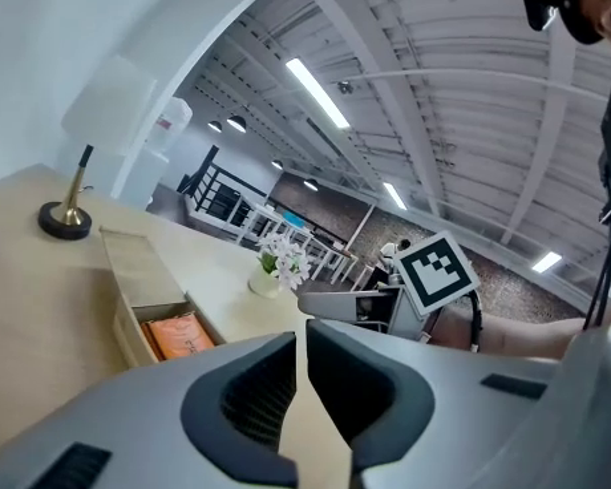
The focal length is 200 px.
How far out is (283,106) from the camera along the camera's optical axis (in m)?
3.892

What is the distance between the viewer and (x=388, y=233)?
4.574 meters

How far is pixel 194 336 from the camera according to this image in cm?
24.3

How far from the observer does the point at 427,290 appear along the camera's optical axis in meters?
0.168

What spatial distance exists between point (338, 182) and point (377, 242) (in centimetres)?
178.5

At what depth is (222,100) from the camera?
4.170 metres

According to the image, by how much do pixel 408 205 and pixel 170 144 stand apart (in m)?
4.779

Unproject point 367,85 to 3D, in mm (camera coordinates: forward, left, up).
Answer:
(2149, -843, 2105)

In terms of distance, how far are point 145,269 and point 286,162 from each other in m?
5.202

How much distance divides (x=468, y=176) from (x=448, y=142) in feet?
2.698

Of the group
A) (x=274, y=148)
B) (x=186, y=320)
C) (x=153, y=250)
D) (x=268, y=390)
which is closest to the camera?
(x=268, y=390)

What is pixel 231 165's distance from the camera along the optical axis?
4.743m

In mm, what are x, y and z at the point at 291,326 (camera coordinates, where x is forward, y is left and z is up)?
(581, 41, -245)

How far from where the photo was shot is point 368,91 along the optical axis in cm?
223.8

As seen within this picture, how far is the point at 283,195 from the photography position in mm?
5037

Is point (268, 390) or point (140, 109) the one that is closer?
point (268, 390)

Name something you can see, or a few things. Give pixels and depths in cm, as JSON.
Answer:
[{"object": "pack", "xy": [175, 338], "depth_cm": 22.3}, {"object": "box", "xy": [138, 271], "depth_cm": 28.1}]

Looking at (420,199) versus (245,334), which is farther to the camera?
(420,199)
